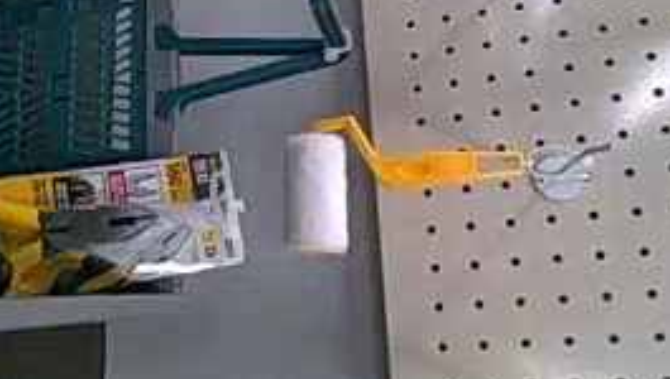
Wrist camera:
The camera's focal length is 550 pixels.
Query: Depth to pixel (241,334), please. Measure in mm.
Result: 465 mm
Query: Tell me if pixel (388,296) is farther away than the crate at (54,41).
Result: yes
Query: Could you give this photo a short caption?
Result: Paint roller hanging on a pegboard hook
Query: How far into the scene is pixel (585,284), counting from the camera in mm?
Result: 393 mm
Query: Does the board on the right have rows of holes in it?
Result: Yes, it is covered in rows of small holes.
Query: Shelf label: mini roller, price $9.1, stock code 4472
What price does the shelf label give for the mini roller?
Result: The label gives a price of $9.1.
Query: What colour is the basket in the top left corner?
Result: Dark teal green
